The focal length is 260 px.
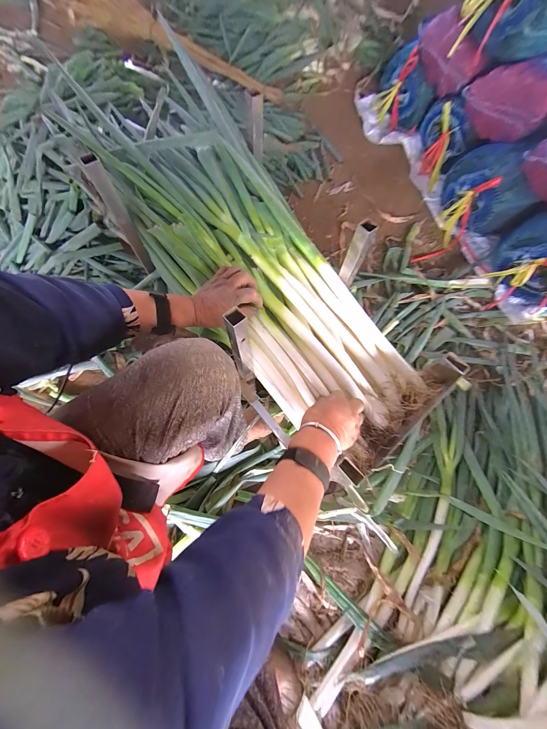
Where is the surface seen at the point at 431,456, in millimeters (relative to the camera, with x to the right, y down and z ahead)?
(454, 266, 757)

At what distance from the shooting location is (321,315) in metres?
0.525

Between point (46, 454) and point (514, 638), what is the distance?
86.4 cm

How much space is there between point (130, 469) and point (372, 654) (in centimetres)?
66.9

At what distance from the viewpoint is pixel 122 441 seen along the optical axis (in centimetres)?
31.7

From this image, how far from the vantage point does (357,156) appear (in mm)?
1209

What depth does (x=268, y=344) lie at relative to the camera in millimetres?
506

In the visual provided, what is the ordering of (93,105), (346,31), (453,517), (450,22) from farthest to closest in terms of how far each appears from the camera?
1. (346,31)
2. (450,22)
3. (453,517)
4. (93,105)

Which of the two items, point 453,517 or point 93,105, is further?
point 453,517

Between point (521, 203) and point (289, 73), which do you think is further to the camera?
point (289, 73)

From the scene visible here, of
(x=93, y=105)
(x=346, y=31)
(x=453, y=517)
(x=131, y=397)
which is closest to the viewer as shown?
(x=131, y=397)

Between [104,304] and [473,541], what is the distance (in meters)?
0.917

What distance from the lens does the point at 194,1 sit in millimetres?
1176

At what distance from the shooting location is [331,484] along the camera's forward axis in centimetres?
70.8

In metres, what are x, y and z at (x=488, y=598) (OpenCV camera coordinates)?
(0.458, 0.499, 0.560)

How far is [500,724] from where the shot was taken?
1.451 ft

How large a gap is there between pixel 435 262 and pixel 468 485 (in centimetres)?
76.4

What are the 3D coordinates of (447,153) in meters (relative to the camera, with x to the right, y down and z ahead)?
(0.687, -0.831, 1.036)

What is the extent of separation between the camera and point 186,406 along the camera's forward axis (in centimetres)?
31.6

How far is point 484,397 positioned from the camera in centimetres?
82.4

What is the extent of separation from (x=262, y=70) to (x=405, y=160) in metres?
0.797

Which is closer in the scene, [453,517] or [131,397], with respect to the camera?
[131,397]

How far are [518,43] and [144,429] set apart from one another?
4.833 feet
